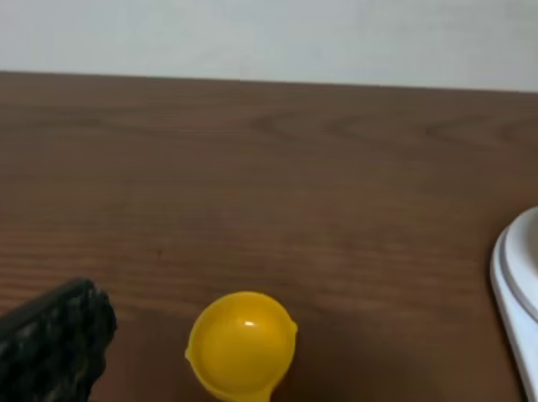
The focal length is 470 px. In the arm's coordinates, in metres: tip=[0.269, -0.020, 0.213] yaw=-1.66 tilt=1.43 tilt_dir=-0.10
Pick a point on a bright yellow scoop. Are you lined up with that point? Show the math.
Bright yellow scoop: pixel (240, 344)
Going straight down, the gripper lands: below the picture
Offset right in the picture ≈ -0.047 m
Offset up in the picture ≈ 0.122 m
Picture right, in the arm's axes = (cos(yaw), sin(yaw)) = (cos(-1.66), sin(-1.66)) = (-0.089, -0.996)
Picture up, in the arm's axes = (-sin(yaw), cos(yaw)) = (0.996, -0.089)
Move = offset right * picture right + offset up * picture up = -0.047 * (-0.089, -0.996) + 0.122 * (0.996, -0.089) = (0.126, 0.036) m
Target = tip + move = (0.269, -0.020) + (0.126, 0.036) = (0.395, 0.016) m
Distance to move = sqrt(0.126^2 + 0.036^2) = 0.131 m
Lined up (within 0.02 m)? 0.131 >= 0.02, so no
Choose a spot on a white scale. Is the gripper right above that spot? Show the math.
White scale: pixel (525, 295)
Going straight down, the gripper lands: below the picture
Offset right in the picture ≈ 0.148 m
Offset up in the picture ≈ 0.153 m
Picture right, in the arm's axes = (cos(yaw), sin(yaw)) = (cos(-1.66), sin(-1.66)) = (-0.089, -0.996)
Picture up, in the arm's axes = (-sin(yaw), cos(yaw)) = (0.996, -0.089)
Move = offset right * picture right + offset up * picture up = 0.148 * (-0.089, -0.996) + 0.153 * (0.996, -0.089) = (0.139, -0.161) m
Target = tip + move = (0.269, -0.020) + (0.139, -0.161) = (0.408, -0.181) m
Distance to move = sqrt(0.139^2 + (-0.161)^2) = 0.213 m
Lined up (within 0.02 m)? 0.213 >= 0.02, so no
